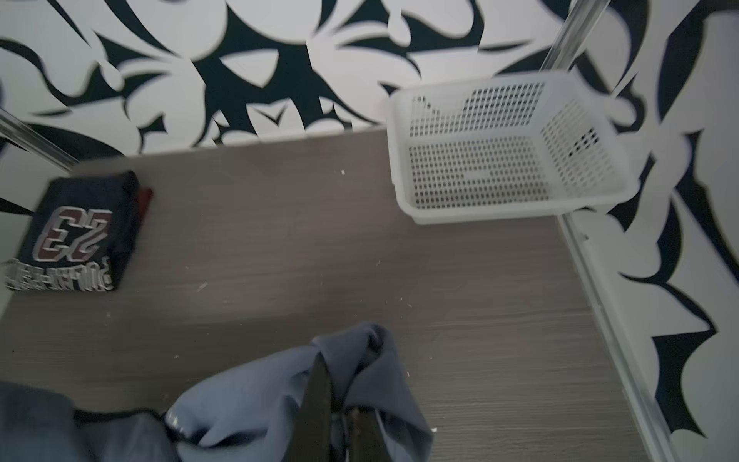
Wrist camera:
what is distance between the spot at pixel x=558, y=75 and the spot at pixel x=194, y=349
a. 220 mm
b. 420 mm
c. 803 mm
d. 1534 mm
c
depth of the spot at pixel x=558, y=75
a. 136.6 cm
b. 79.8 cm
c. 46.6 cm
c
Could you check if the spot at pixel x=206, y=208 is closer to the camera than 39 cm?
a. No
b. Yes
a
